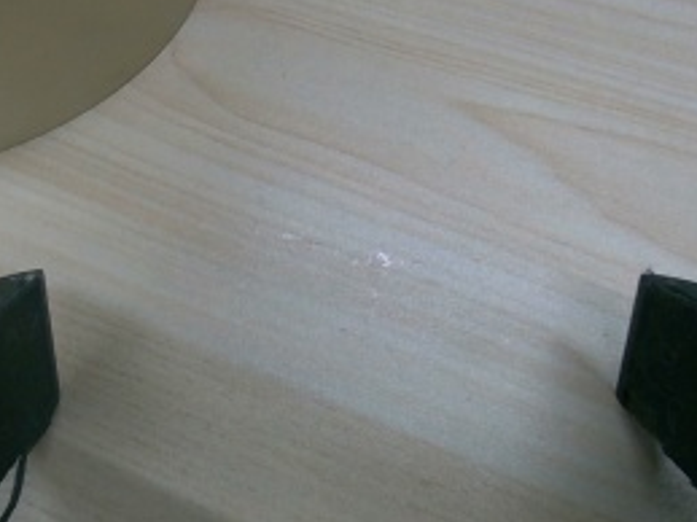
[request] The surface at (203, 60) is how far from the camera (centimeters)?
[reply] 12.8 centimeters.
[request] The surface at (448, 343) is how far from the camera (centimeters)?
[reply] 10.4 centimeters.
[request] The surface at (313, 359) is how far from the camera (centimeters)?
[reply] 10.0 centimeters.
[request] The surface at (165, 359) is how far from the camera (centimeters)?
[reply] 9.8 centimeters.
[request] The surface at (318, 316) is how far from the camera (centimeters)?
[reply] 10.4 centimeters.
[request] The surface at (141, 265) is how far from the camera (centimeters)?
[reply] 10.5 centimeters.
